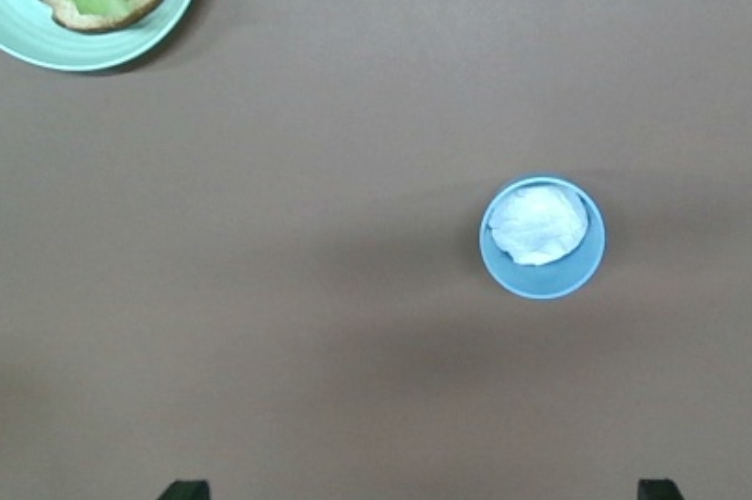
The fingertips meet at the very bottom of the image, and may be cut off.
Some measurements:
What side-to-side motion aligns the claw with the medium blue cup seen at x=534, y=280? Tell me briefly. For the medium blue cup seen at x=534, y=280: 2.2 in right.
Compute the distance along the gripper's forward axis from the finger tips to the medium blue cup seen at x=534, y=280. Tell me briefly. About 15.1 in along the axis.
